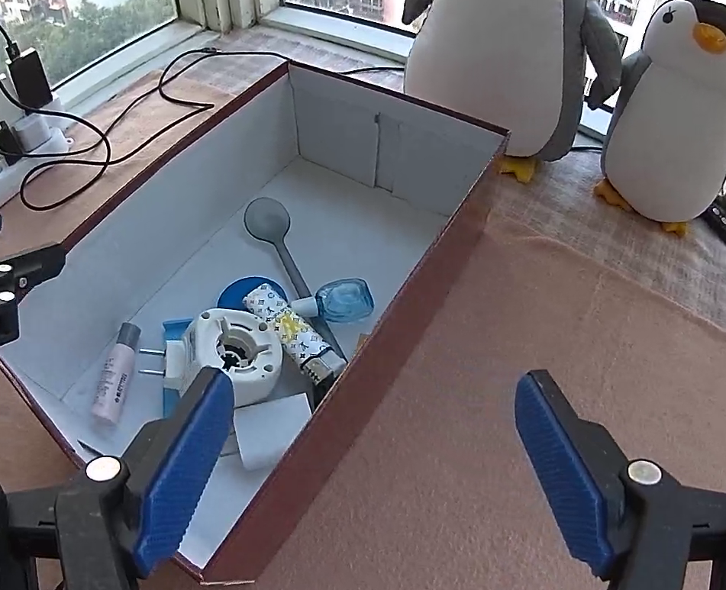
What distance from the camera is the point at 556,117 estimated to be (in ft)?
1.225

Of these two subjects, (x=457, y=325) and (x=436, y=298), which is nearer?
(x=436, y=298)

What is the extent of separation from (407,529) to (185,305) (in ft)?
0.719

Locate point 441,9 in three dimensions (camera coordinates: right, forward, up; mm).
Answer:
(70, 360, 253)

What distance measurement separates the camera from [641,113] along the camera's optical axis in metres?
0.330

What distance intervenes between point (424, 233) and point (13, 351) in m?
0.316

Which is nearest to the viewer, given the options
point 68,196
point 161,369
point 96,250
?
point 96,250

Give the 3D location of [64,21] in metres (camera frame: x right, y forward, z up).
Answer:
(-0.391, 0.439, 0.339)

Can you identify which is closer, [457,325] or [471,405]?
[471,405]

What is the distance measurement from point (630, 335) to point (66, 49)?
0.707m

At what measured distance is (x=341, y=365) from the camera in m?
0.282

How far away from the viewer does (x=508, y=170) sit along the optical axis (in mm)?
420

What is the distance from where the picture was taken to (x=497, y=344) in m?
0.321

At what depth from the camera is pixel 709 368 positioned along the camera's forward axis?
0.302m

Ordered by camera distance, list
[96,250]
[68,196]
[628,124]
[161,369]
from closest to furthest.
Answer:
1. [96,250]
2. [161,369]
3. [628,124]
4. [68,196]

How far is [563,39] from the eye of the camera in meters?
0.324

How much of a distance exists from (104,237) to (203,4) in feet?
1.617

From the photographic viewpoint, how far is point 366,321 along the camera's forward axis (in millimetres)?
330

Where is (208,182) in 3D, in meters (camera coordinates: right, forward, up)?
(-0.118, 0.335, 0.084)

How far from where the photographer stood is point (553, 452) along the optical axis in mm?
86

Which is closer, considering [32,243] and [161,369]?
[161,369]

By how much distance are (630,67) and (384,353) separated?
1.081ft

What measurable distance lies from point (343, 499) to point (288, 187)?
0.265 metres
